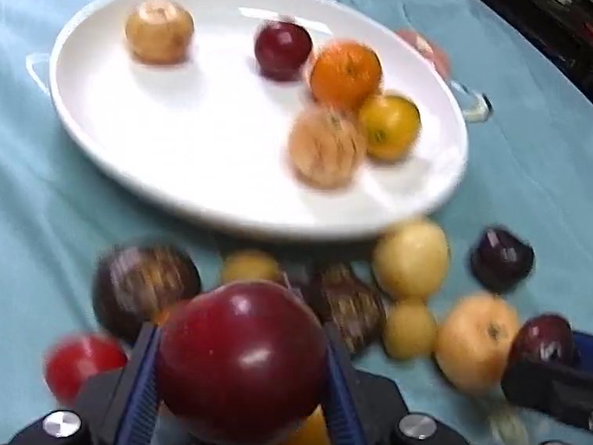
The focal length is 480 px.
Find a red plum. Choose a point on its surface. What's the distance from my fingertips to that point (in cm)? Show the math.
Where the fingertips would meet: pixel (236, 337), depth: about 13.1 cm
Red plum: pixel (243, 361), depth: about 9.3 cm
Ahead = object depth - fingertip depth = 9.3 - 13.1 = -3.8 cm
Right of the fingertips: about 0.1 cm
Down from the fingertips: about -0.5 cm
Straight-line distance = sqrt(ahead^2 + right^2 + down^2) = sqrt((-3.8)^2 + 0.1^2 + (-0.5)^2) = 3.8 cm
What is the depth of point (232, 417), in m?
0.091
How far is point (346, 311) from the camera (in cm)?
19.1
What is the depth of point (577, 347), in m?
0.140
